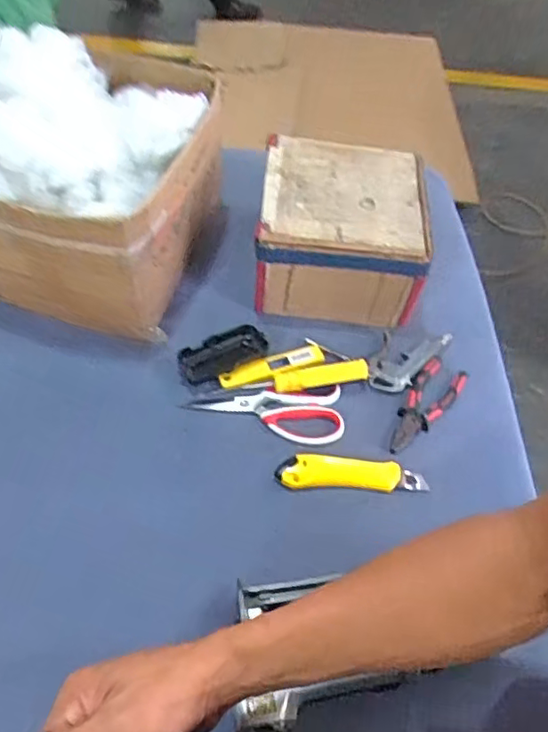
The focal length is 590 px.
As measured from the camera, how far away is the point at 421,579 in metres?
0.38

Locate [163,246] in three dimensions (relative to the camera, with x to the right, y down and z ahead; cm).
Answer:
(-13.0, -14.1, 68.9)

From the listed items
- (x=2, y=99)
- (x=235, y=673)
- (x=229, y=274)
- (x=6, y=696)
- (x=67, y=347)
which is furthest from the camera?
(x=229, y=274)

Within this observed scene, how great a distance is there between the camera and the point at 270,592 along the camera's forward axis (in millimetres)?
556

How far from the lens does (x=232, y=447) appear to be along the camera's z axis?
663mm

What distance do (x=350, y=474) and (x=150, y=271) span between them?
32.6 cm

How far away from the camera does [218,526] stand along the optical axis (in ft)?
2.06

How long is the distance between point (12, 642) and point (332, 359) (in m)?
0.46

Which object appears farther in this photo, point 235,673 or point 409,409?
point 409,409

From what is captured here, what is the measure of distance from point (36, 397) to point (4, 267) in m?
0.17

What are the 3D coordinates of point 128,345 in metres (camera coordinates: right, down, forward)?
(-0.182, -0.026, 0.731)

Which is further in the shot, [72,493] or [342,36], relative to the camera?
[342,36]

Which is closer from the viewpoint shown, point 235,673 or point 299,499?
point 235,673

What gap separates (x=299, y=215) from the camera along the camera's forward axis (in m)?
0.72

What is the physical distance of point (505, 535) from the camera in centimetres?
37.8

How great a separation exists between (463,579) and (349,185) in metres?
0.54

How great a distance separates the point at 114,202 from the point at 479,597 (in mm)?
517

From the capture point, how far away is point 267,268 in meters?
0.72

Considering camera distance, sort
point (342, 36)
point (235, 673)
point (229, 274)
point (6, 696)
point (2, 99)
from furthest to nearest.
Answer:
1. point (342, 36)
2. point (229, 274)
3. point (2, 99)
4. point (6, 696)
5. point (235, 673)

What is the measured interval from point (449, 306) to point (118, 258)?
47.8 centimetres

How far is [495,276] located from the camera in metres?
1.96

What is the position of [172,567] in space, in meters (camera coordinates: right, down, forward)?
(-0.107, 0.211, 0.614)

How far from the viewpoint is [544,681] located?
560mm
